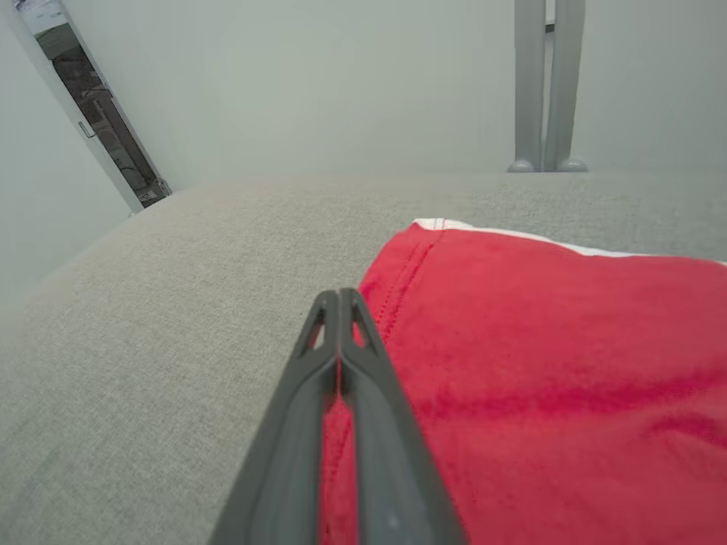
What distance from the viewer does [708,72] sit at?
44.9 cm

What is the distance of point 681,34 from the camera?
1.437 ft

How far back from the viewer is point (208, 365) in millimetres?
218

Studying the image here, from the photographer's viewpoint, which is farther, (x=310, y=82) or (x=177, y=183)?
(x=177, y=183)

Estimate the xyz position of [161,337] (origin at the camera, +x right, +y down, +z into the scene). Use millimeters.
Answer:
(-142, 46, 250)

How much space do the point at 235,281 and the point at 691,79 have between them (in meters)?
0.570

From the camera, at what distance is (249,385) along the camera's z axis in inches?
7.87

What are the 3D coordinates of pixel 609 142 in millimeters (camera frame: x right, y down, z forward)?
(341, -180, 543)

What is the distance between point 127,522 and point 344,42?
0.668 metres

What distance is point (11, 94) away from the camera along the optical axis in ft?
2.023

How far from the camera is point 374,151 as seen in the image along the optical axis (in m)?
0.711

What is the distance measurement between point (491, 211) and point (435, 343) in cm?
17.3

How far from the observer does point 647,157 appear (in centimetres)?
53.3

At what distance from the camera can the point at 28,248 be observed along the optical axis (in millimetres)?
667

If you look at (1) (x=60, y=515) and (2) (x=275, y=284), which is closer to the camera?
(1) (x=60, y=515)

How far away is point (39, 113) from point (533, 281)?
36.58 inches

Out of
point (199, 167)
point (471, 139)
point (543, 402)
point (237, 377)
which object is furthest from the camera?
point (199, 167)

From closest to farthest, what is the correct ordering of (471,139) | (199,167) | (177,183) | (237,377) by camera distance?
(237,377)
(471,139)
(199,167)
(177,183)

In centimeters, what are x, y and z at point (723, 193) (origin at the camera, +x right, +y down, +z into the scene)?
(23.1, -5.1, 25.3)

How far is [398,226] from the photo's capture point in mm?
290

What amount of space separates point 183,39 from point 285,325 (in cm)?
78.8

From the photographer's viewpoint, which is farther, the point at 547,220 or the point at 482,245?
the point at 547,220

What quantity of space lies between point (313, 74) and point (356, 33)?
11.2cm
